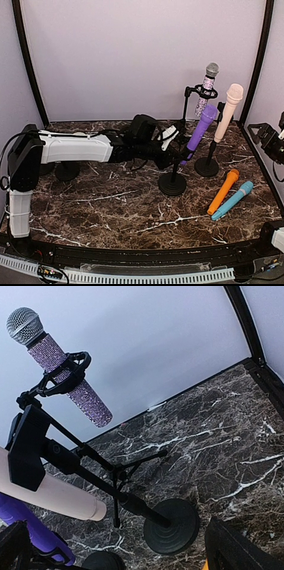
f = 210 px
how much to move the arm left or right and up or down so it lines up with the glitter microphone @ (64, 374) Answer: 3.1 inches left, 1.1 inches up
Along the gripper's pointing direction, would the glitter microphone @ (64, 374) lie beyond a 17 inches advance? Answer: no
